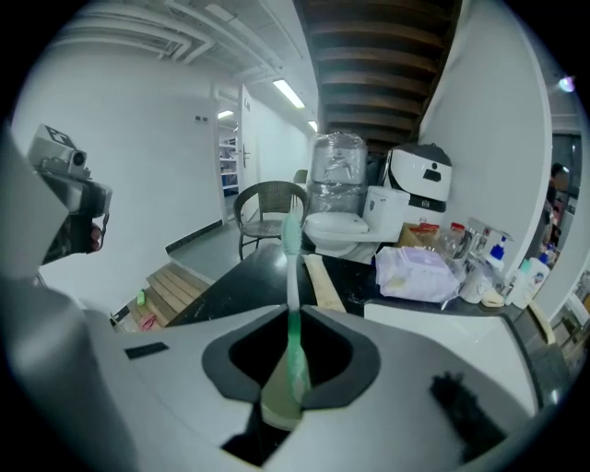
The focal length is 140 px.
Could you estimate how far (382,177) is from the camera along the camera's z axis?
1227mm

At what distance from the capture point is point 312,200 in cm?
126.9

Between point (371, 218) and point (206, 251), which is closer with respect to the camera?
point (371, 218)

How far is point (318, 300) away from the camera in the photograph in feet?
0.704

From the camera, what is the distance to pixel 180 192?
1295mm

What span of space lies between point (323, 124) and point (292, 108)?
2351mm

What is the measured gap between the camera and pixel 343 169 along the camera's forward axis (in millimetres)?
1070

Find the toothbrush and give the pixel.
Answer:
(290, 268)

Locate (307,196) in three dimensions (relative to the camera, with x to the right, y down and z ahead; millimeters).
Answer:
(77, -276, 957)

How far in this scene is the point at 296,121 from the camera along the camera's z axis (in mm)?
3379

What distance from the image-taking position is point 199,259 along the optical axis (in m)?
1.253

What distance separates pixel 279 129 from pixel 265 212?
2.855 meters

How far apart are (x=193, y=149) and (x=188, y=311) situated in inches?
75.61

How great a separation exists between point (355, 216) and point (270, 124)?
9.185 feet

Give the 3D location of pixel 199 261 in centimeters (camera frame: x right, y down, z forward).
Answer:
(-97.9, 25.6, 123.1)

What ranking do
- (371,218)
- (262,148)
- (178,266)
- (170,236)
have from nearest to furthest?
1. (371,218)
2. (178,266)
3. (170,236)
4. (262,148)

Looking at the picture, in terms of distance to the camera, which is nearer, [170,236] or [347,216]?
[347,216]

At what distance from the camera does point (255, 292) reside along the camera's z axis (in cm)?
24.1
